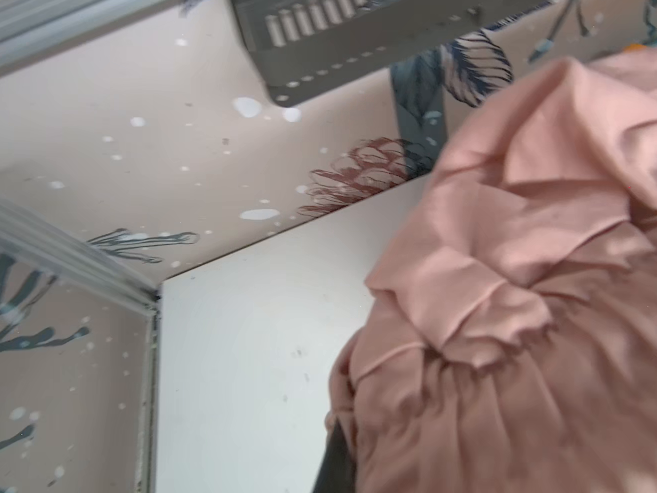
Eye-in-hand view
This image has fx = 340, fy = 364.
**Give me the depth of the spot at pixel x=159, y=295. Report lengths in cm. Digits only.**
70.2

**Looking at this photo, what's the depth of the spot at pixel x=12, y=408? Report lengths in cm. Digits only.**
46.3

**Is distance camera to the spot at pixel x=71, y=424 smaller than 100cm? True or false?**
true

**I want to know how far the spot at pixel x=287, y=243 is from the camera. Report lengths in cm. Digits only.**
63.9

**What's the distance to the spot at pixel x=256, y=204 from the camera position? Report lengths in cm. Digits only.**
60.9

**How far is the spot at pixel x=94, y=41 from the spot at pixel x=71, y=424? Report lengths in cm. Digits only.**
46.6

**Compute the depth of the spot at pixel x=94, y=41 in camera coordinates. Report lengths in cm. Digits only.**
36.9

